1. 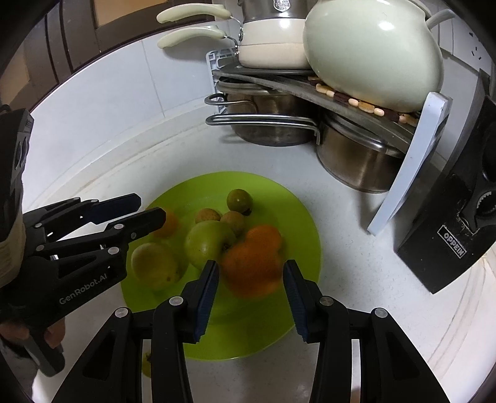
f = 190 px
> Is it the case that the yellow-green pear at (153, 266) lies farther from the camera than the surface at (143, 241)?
No.
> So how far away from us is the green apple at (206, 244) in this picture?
About 15.5 cm.
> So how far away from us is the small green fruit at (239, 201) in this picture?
About 20.7 cm.
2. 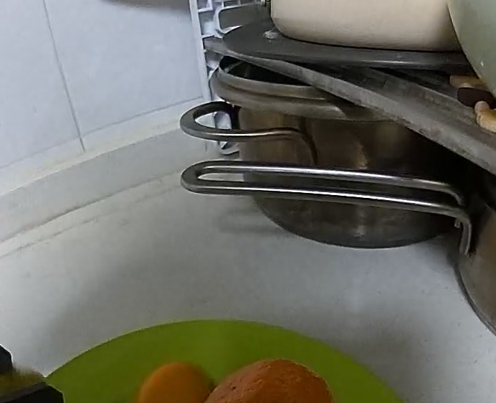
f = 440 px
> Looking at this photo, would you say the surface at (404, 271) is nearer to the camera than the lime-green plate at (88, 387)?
No.
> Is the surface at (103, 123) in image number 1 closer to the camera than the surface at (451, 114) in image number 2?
No.
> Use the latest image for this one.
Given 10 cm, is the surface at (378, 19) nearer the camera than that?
No.
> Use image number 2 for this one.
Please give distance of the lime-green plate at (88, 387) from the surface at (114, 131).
About 25.7 cm.
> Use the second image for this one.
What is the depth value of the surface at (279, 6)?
About 26.7 cm.
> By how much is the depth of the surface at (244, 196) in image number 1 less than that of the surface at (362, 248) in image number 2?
8.7 cm.
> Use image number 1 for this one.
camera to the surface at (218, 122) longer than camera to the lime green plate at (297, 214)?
Yes.
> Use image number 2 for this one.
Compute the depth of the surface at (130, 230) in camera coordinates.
About 35.1 cm.
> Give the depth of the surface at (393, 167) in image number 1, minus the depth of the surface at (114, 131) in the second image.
-21.0 cm.
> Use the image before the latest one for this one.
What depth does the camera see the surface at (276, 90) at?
About 22.0 cm.
